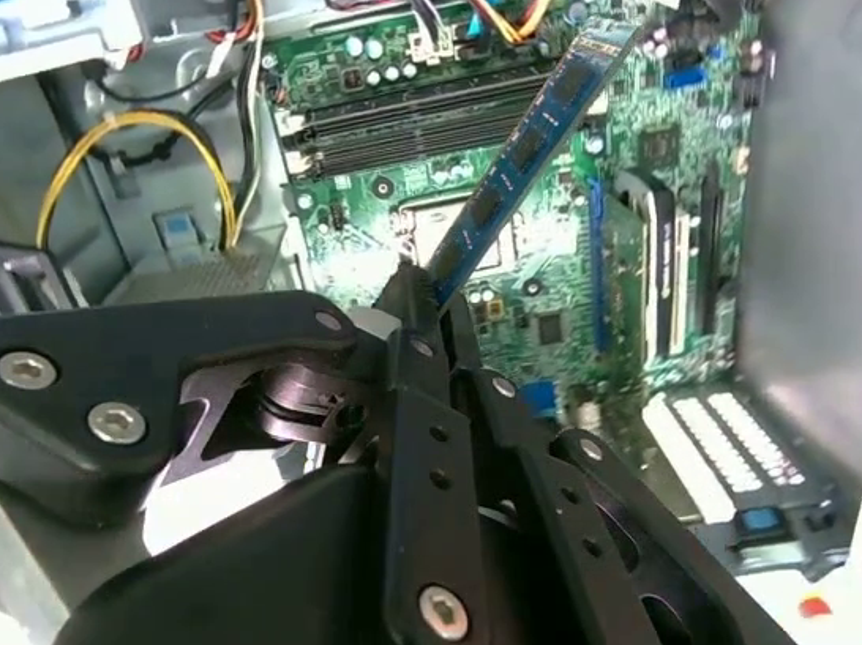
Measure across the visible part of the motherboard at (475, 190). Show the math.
Physical span ≈ 25.1 cm
Opposite edges: (287, 170), (740, 219)
Span in pixels = √((740 - 287)² + (219 - 170)²) = 456 px
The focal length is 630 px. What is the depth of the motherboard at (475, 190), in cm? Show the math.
Distance = focal length × physical span / span in pixels = 630 × 25.1 / 456 = 34.7 cm
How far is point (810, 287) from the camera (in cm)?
30.0
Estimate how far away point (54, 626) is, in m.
0.066
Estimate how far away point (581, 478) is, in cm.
10.3
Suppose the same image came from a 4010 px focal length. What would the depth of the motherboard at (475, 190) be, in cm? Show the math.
Distance = focal length × physical span / span in pixels = 4010 × 25.1 / 456 = 220.7 cm
